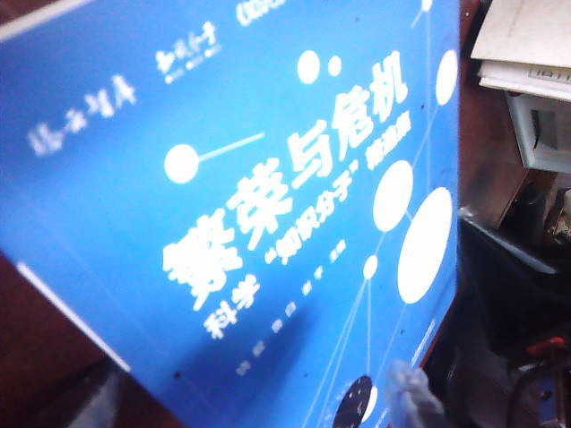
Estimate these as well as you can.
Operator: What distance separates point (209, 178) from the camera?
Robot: 9.6cm
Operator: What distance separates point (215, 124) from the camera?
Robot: 9.4cm
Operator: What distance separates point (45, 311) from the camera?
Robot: 8.5cm
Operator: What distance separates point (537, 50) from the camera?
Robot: 17.6cm
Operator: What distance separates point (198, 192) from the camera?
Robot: 9.5cm
